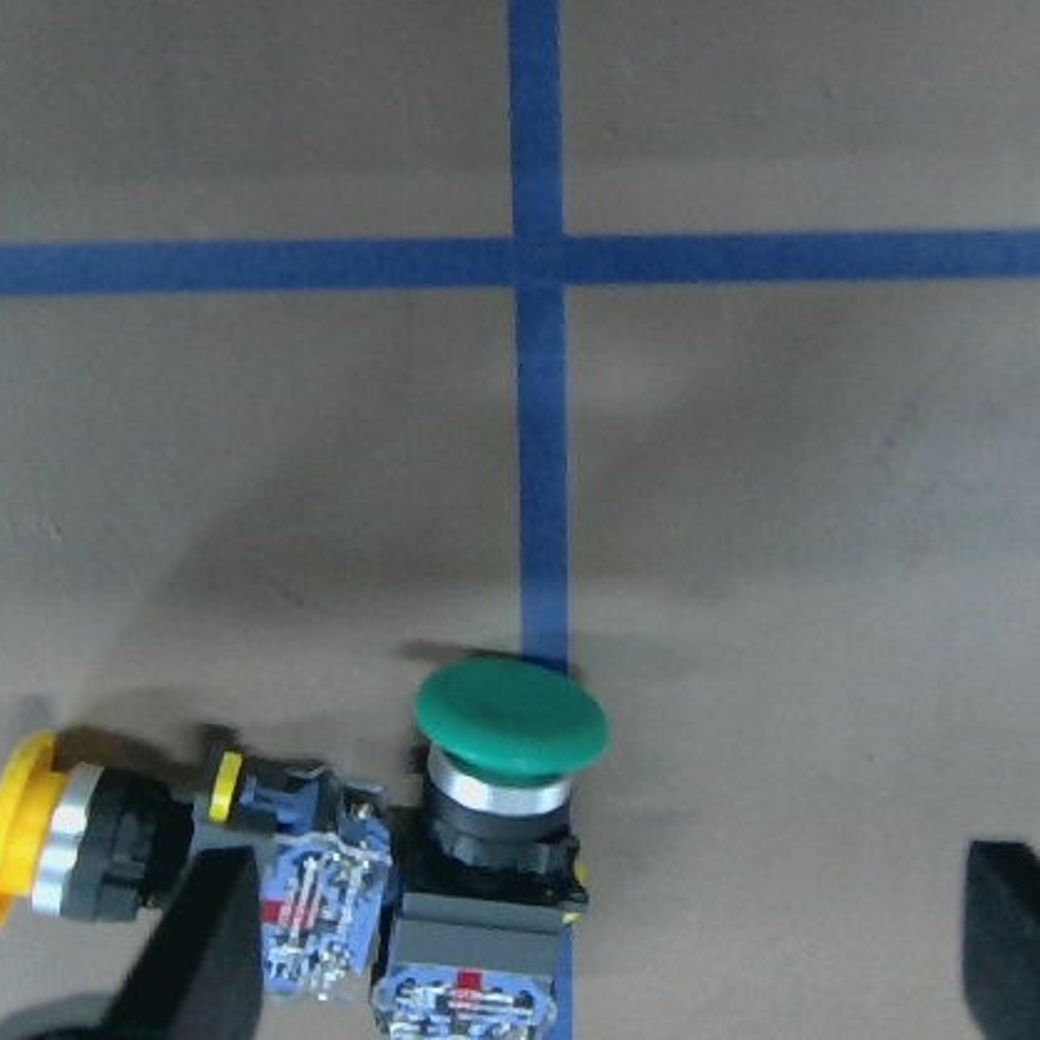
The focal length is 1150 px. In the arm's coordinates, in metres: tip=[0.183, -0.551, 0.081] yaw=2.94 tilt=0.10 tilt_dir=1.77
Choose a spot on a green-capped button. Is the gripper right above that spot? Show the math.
Green-capped button: at (508, 717)
Where the gripper would land: (571, 639)
Gap right in the picture ≈ -0.014 m
Gap up in the picture ≈ -0.005 m
Picture right, in the arm's axes = (cos(yaw), sin(yaw)) = (cos(2.94), sin(2.94)) = (-0.980, 0.200)
Picture up, in the arm's axes = (-sin(yaw), cos(yaw)) = (-0.200, -0.980)
Move = gap right × picture right + gap up × picture up = -0.014 × (-0.980, 0.200) + (-0.005) × (-0.200, -0.980) = (0.015, 0.002) m
New position = tip + move = (0.183, -0.551) + (0.015, 0.002) = (0.198, -0.549) m
Length of the move = √(0.015² + 0.002²) = 0.015 m
Lined up (within 0.02 m)? 0.015 < 0.02, so yes
